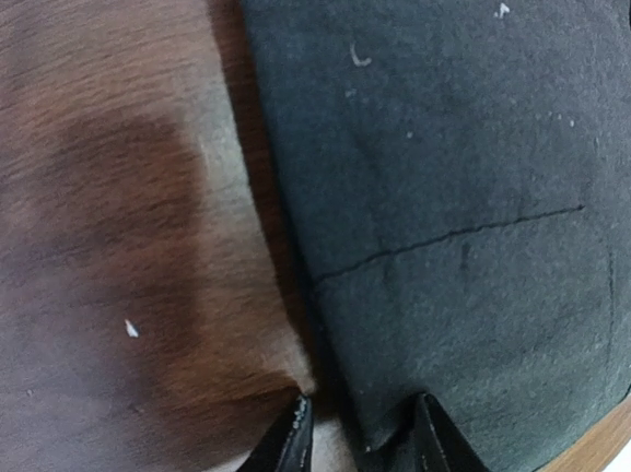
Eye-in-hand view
lateral delta fingertips to the black fabric at (x=485, y=136)
(Unit: m) Right 0.030 meters.
How far to go forward till I'm level with the black fabric at (x=485, y=136) (m)? About 0.025 meters.
